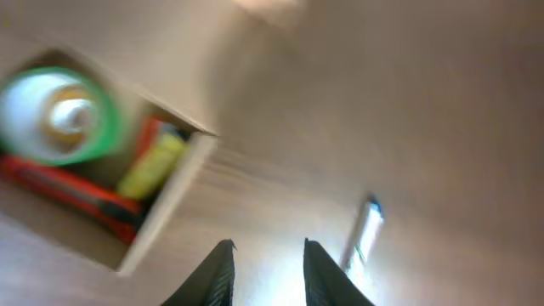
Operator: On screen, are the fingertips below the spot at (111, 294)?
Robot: no
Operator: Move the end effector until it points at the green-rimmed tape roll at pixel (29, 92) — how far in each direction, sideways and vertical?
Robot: 24.3 centimetres to the left, 1.2 centimetres up
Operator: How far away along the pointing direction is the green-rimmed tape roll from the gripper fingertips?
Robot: 20.2 centimetres
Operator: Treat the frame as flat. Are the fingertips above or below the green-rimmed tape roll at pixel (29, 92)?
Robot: below
